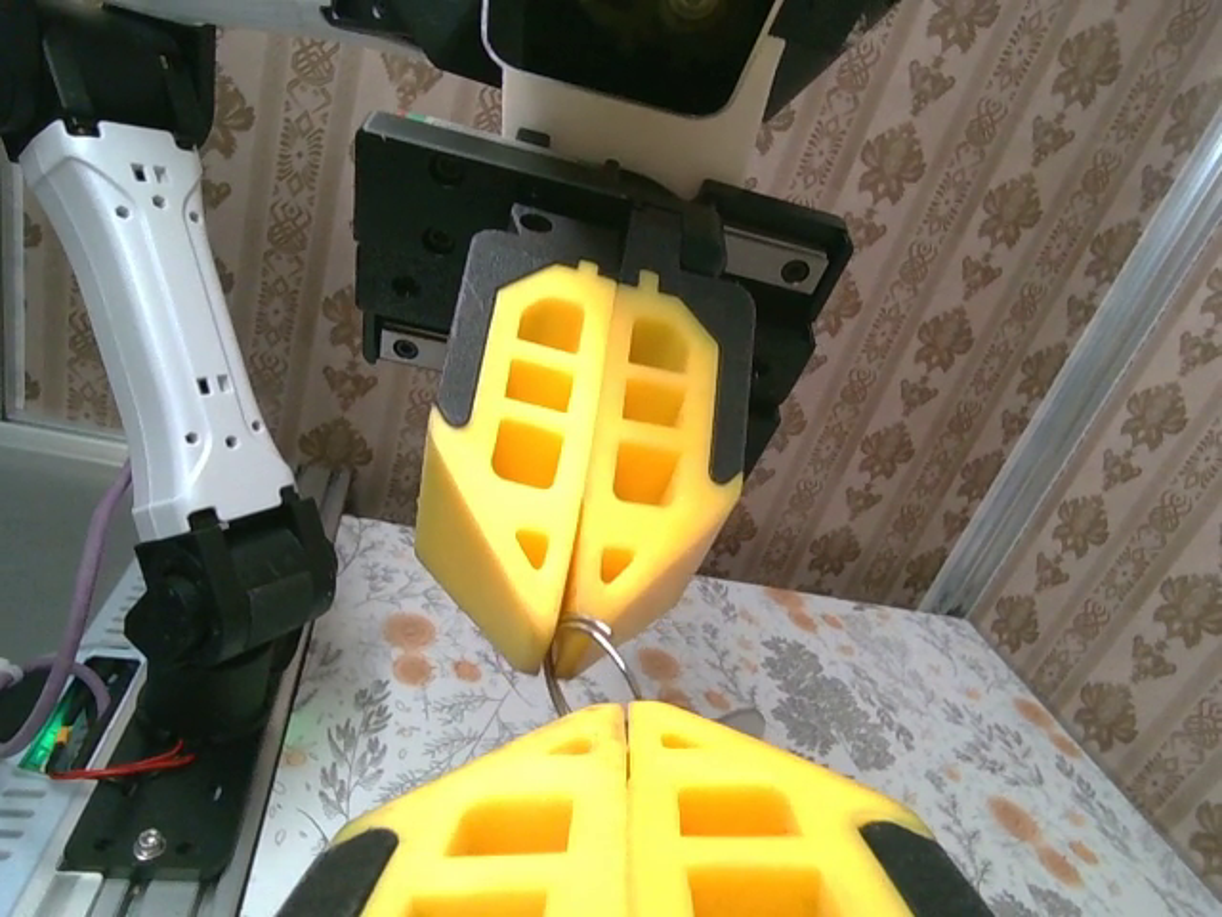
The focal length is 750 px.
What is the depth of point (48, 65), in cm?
31.8
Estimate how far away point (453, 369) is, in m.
0.117
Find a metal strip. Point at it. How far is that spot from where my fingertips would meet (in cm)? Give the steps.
Where the fingertips would meet: pixel (626, 742), depth ≈ 9.3 cm
Metal strip: pixel (1186, 220), depth ≈ 73.0 cm
Ahead = object depth - fingertip depth = 73.0 - 9.3 = 63.7 cm
Right of the fingertips ≈ 56.3 cm
Down from the fingertips ≈ -27.0 cm
Distance = sqrt(ahead^2 + right^2 + down^2) = sqrt(63.7^2 + 56.3^2 + (-27.0)^2) = 89.2 cm
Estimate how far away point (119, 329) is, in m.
0.347
